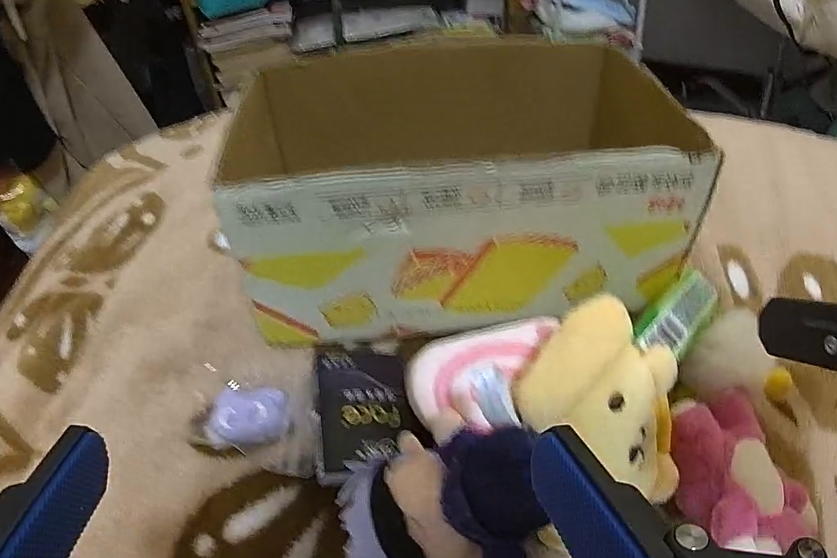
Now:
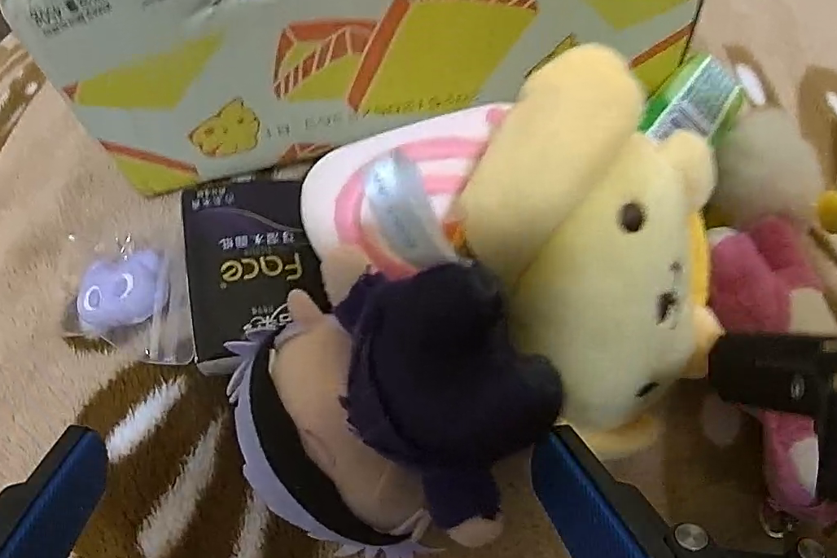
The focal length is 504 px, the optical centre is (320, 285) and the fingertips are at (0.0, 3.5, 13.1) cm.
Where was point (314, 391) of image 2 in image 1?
[420, 494]
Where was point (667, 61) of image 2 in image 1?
[665, 276]
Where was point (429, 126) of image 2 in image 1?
[499, 331]
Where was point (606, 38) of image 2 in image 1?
[621, 263]
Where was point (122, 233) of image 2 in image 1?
[249, 369]
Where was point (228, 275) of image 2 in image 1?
[348, 417]
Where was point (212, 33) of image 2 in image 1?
[361, 247]
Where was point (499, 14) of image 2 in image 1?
[551, 252]
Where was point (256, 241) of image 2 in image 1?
[369, 396]
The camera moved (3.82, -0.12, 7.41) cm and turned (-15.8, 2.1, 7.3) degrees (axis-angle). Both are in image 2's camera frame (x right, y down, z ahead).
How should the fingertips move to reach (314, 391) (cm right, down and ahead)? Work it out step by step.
In image 1: (420, 494)
Lens distortion: too large to triangulate
Depth: about 11.4 cm
Right of the camera = (x - centre x) * depth / focal length = (314 - 320) * 11.4 / 504 = -0.1 cm
Down from the camera = (y - centre y) * depth / focal length = (391 - 285) * 11.4 / 504 = 2.4 cm
Offset = (right, down, depth) - fingertips = (-0.1, 2.4, 11.4) - (0.0, 3.5, 13.1) = (-0.1, -1.1, -1.7) cm
Between the fingers? maybe
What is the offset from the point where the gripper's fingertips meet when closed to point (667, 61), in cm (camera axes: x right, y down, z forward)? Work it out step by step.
In image 1: (665, 276)
Lens distortion: too large to triangulate
Depth: about 15.6 cm
Right of the camera: about 14.3 cm
Down from the camera: about -9.2 cm
Offset = (right, down, depth) - fingertips = (14.3, -9.2, 15.6) - (0.0, 3.5, 13.1) = (14.3, -12.7, 2.5) cm
Between the fingers? no
